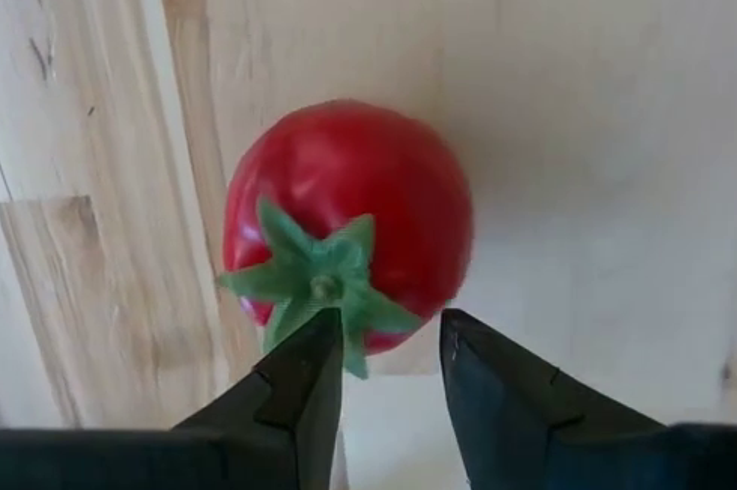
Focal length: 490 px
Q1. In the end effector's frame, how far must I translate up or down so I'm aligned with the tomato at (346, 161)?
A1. Move 0.036 metres up.

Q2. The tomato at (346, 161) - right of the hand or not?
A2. nope

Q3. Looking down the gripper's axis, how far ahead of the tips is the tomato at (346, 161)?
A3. About 0.017 metres, forward only.

